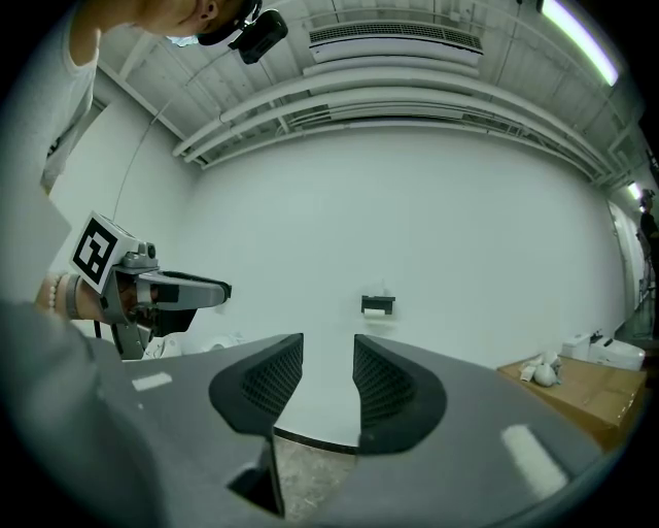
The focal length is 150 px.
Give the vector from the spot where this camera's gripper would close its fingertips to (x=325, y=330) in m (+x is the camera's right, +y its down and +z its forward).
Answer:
(-0.015, 0.343, 0.720)

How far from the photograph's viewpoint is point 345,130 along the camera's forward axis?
3.973 ft

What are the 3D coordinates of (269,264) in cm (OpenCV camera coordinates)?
(-41.7, 3.2, 102.9)

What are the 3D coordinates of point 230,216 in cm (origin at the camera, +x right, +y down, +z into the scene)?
(-93.1, -40.9, 128.0)

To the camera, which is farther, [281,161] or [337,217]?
[281,161]

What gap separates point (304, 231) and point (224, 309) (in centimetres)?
85.7

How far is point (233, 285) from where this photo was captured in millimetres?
1071

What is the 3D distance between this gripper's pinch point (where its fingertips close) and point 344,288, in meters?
0.769

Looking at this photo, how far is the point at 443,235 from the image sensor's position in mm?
787

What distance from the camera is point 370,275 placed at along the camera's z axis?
84.6 cm

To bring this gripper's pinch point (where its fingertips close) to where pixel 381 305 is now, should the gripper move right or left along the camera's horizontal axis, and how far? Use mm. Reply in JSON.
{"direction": "right", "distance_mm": 266}

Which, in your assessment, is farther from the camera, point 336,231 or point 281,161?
point 281,161

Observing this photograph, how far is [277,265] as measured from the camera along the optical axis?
1010mm

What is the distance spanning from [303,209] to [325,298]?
63.5 centimetres

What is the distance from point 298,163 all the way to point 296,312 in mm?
1215

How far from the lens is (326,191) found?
1.064 meters

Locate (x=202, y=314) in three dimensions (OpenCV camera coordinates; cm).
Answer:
(-110.4, 46.9, 108.5)

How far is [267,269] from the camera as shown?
3.355 ft

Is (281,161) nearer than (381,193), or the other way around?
(381,193)

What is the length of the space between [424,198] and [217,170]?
7.638 ft

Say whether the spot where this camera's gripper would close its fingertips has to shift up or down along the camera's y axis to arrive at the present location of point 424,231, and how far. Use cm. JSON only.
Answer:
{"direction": "up", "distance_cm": 21.9}

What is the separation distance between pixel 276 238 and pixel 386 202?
786mm

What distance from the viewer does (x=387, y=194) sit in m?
0.940

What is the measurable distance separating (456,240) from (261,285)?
49.93 inches

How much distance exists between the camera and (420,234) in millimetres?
825
